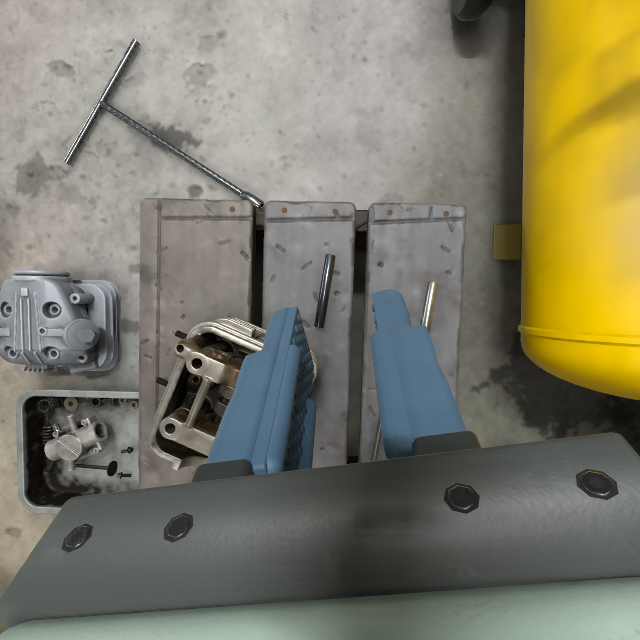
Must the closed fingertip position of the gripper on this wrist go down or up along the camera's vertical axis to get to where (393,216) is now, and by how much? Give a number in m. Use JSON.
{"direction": "up", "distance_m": 0.103}

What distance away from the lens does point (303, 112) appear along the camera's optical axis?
1.853 feet

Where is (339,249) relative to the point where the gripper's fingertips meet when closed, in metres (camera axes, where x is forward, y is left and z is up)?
(0.231, -0.011, 0.072)

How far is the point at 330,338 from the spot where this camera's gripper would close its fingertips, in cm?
23.6

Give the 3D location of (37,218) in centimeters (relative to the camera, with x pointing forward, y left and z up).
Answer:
(59.2, 42.0, 15.1)

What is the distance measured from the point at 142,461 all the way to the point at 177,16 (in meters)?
0.60

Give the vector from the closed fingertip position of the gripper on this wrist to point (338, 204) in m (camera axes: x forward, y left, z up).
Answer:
(0.229, -0.009, 0.115)

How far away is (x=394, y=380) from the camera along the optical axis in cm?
9.8

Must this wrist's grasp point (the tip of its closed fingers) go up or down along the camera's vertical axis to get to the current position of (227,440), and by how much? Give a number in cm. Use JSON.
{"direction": "down", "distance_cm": 2.3}

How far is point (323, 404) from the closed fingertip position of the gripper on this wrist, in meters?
0.25

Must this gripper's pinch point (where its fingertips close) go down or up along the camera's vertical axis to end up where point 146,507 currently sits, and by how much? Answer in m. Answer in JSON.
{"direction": "down", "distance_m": 0.027}

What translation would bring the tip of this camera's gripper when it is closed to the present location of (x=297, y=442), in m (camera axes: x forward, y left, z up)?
(-0.042, 0.015, -0.030)

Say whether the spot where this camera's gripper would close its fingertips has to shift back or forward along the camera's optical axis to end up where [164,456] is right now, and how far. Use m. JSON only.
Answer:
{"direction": "forward", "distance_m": 0.185}

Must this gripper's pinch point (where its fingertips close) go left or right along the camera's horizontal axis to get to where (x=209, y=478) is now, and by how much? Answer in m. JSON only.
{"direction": "left", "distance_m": 0.031}

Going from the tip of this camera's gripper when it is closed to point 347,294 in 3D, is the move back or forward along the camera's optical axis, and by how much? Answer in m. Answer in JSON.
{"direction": "forward", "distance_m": 0.233}

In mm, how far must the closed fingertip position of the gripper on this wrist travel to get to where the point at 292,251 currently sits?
246

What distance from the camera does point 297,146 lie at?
56.8 cm

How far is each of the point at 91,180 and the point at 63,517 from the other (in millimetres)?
639

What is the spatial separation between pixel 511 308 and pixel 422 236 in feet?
0.86

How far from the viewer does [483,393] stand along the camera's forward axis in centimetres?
57.3
